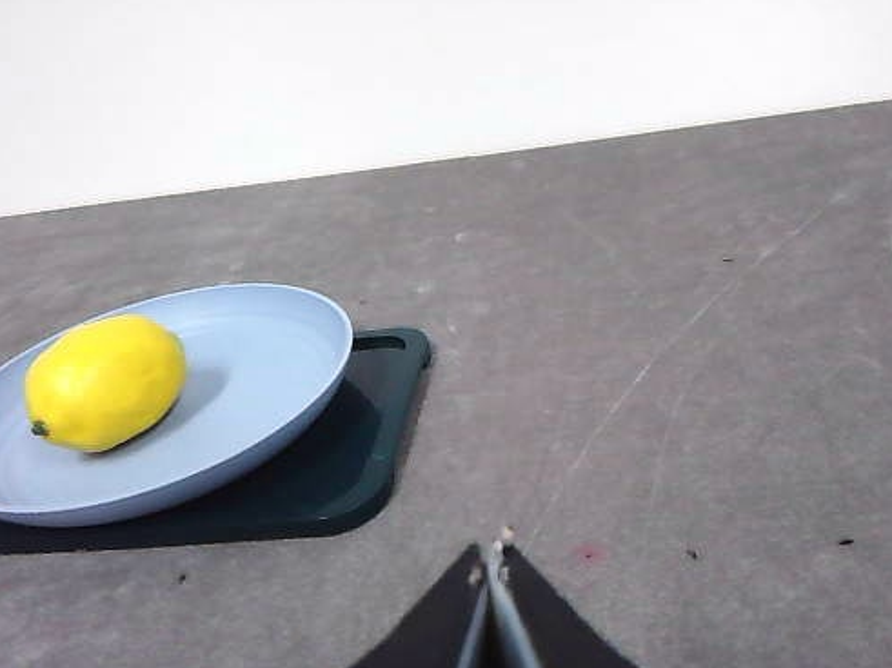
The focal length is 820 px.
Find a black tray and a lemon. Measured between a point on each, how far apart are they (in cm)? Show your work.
Black tray: pixel (333, 478), depth ≈ 34.9 cm
Lemon: pixel (109, 374), depth ≈ 36.4 cm
Difference across the image ≈ 11.1 cm
Depth difference = 36.4 - 34.9 = 1.5 cm
Distance = √(difference across the image² + depth difference²) = √(11.1² + 1.5²) = 11.2 cm
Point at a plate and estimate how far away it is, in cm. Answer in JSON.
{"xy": [267, 345], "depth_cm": 44.5}
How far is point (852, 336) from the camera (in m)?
0.392
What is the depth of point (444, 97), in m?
0.719
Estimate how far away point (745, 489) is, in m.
0.313
